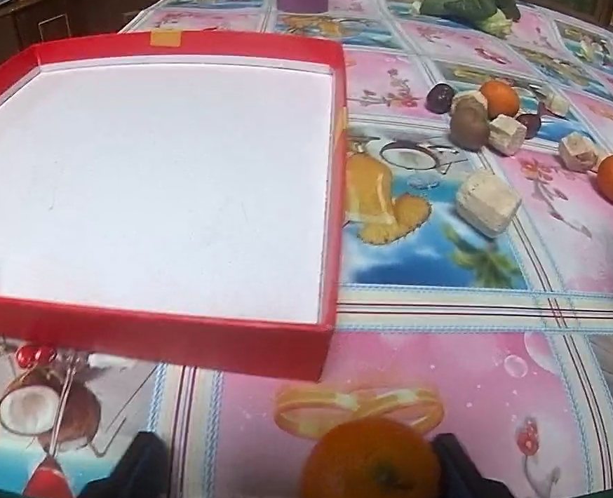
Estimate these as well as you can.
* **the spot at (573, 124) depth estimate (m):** 0.31
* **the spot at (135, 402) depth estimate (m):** 0.12
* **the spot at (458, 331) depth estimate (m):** 0.15
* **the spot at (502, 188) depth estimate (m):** 0.18
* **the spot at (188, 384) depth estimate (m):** 0.13
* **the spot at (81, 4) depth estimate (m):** 1.16
